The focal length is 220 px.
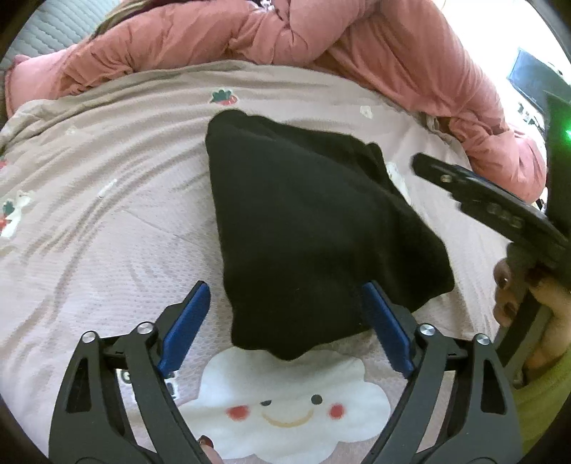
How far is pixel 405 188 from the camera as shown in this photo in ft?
0.928

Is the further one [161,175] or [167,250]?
[161,175]

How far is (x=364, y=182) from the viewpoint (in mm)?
172

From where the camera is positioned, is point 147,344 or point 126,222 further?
point 126,222

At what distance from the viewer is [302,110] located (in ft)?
1.118

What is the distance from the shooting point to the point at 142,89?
1.003ft

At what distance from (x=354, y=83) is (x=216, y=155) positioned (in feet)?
1.456

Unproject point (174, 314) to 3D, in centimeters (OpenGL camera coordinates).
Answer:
(-4.7, -3.7, -7.9)

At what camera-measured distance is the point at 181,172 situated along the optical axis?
0.223 meters

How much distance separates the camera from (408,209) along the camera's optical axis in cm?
16.2

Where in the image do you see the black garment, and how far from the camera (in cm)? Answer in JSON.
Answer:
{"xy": [314, 232], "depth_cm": 12.4}

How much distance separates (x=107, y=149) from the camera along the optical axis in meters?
0.218

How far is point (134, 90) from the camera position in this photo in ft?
0.987

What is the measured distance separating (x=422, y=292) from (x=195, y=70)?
0.517m

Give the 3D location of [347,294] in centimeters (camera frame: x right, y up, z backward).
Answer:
(3.6, -3.8, -11.9)

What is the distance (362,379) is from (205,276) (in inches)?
5.66

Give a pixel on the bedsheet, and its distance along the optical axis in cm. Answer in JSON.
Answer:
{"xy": [107, 221], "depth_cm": 17.1}

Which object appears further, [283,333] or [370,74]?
[370,74]

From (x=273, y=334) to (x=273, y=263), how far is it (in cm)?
3.7
